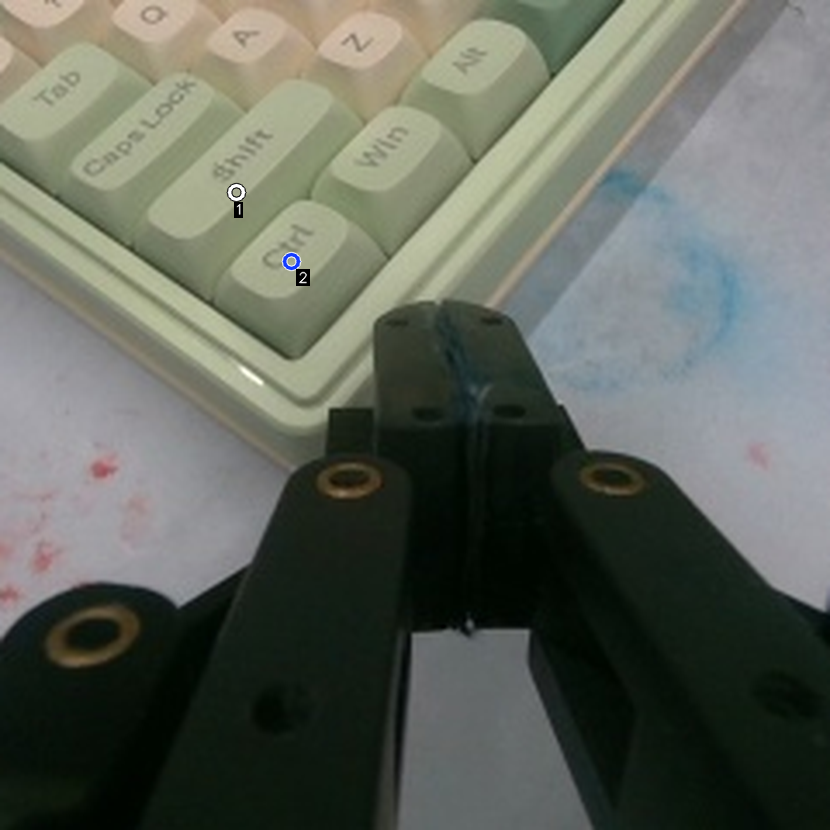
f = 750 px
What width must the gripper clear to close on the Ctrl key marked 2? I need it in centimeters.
2.3

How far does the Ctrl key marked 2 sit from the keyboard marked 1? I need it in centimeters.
1.6

